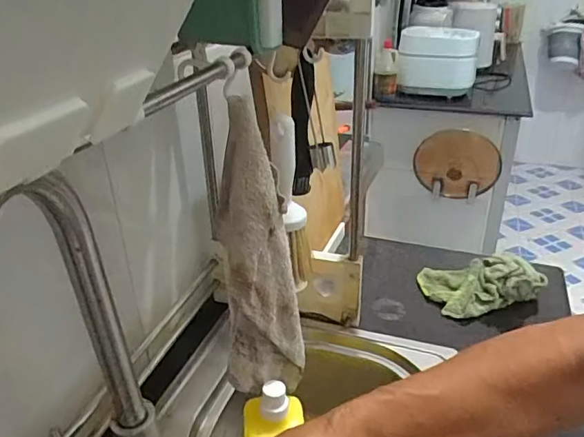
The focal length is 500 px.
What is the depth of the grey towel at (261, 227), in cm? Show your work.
Opposite edges: (231, 95), (258, 393)
Physical size ≈ 32.0 cm
Size in the image = √((258 − 231)² + (393 − 95)²) = 299 px
Depth = focal length × physical size / size in the image = 500 × 32.0 / 299 = 53.5 cm
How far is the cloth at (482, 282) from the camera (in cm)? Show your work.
Opposite edges: (426, 297), (544, 275)
Physical size ≈ 20.5 cm
Size in the image = √((544 − 426)² + (297 − 275)²) = 120 px
Depth = focal length × physical size / size in the image = 500 × 20.5 / 120 = 85.4 cm
